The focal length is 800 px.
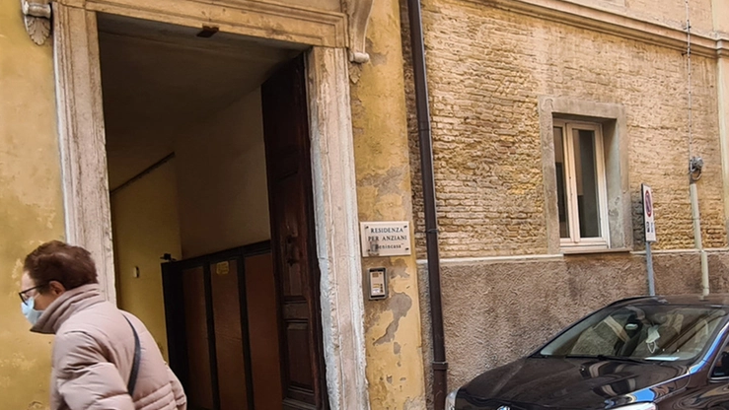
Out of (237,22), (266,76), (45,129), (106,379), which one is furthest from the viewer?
(266,76)

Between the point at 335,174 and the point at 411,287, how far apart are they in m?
1.28

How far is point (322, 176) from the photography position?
692 centimetres

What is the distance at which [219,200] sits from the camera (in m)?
9.44

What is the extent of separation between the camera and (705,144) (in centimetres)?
1096

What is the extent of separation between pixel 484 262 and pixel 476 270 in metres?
0.14

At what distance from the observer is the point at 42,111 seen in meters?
5.37

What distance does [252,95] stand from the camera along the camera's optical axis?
28.0 feet

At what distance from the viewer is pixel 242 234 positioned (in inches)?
354

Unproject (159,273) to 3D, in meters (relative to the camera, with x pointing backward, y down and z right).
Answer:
(-11.62, 1.02, -3.04)

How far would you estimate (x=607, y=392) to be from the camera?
5.62 meters

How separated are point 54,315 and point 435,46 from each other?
18.6ft

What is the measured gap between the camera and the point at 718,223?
1099 cm

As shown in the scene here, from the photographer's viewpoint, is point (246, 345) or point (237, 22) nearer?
point (237, 22)

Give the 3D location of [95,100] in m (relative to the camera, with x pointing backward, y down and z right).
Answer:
(-5.64, -0.76, -1.95)

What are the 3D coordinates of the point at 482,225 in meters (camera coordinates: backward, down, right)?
(-8.12, 0.20, 1.15)

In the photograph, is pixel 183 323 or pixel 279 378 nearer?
pixel 279 378

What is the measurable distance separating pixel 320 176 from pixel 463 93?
1.99 m

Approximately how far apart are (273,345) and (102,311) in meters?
5.44

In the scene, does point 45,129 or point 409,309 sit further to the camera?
point 409,309

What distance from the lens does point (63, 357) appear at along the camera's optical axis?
8.86ft

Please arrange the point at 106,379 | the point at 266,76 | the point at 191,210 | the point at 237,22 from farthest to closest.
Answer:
the point at 191,210 > the point at 266,76 > the point at 237,22 > the point at 106,379

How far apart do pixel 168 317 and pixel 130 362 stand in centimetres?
863
